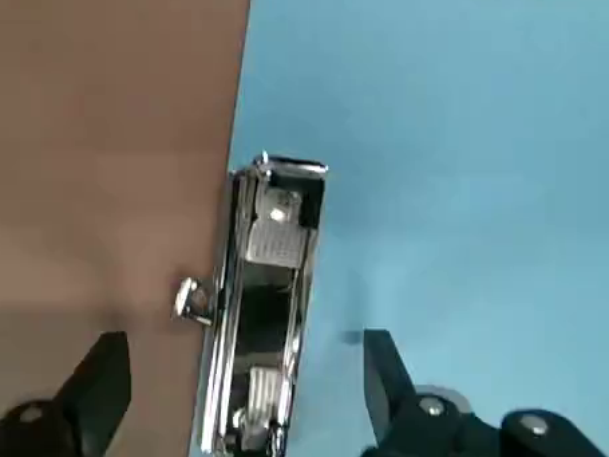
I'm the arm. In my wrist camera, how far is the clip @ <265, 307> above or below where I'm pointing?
1.1 cm up.

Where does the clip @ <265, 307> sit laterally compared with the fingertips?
0.5 cm right.

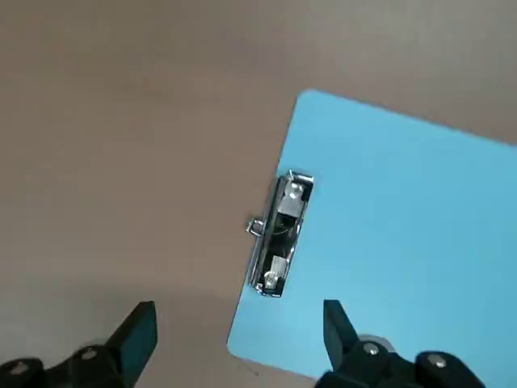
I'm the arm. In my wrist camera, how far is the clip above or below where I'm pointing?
1.5 cm up.

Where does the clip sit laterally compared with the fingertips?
2.3 cm right.

